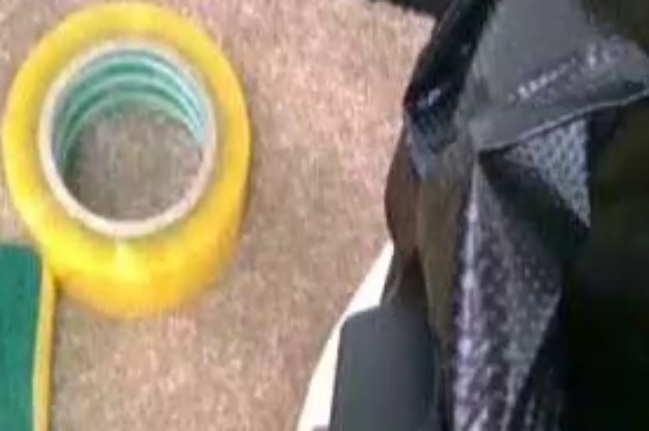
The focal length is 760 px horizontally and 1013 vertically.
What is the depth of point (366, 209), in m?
0.445
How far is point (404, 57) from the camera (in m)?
0.478
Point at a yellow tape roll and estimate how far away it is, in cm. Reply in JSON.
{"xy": [113, 57], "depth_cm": 40.5}
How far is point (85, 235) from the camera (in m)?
0.374
